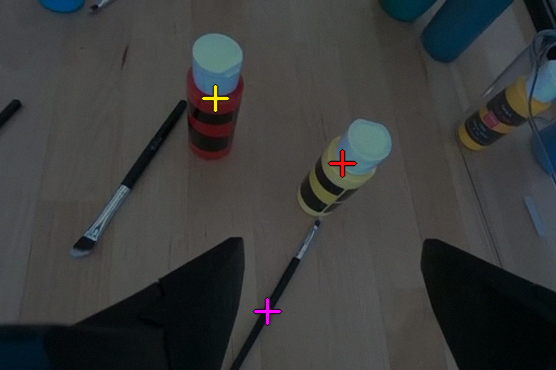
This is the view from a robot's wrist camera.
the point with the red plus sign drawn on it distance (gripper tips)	108 millimetres
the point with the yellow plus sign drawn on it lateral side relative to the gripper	left
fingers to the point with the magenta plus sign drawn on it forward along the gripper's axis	102 millimetres
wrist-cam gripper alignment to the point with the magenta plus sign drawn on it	36 millimetres to the left and 105 millimetres down
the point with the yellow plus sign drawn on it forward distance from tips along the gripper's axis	116 millimetres
